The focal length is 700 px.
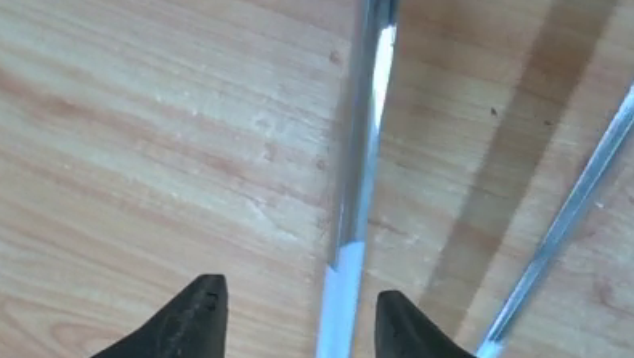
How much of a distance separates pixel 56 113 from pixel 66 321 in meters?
0.077

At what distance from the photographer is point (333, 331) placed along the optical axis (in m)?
0.219

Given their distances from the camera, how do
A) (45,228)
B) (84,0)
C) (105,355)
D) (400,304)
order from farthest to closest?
(45,228) > (84,0) > (400,304) > (105,355)

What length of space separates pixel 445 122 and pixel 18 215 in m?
0.145

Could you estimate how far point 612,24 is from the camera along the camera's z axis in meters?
0.173

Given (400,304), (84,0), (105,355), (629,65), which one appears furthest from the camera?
(84,0)

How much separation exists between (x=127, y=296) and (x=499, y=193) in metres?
0.127

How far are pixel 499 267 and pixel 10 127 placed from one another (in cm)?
15.8

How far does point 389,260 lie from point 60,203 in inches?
4.30

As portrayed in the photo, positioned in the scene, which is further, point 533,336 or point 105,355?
point 533,336

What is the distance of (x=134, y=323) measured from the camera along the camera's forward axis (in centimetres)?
23.6

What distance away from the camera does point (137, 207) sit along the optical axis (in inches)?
8.68

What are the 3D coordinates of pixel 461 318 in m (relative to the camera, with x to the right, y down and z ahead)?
(0.043, 0.042, 0.208)

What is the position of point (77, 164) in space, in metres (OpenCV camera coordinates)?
(-0.077, -0.004, 0.220)

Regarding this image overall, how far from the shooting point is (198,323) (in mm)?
113

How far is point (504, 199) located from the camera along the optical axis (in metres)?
0.193

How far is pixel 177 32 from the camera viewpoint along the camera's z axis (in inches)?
7.81

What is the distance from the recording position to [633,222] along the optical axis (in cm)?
18.7

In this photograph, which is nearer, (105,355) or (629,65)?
(105,355)

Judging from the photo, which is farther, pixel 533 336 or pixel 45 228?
pixel 45 228

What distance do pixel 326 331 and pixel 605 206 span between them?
9.1 centimetres

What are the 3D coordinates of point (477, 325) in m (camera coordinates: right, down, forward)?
(0.048, 0.044, 0.207)

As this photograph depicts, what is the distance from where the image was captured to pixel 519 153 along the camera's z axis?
188 mm
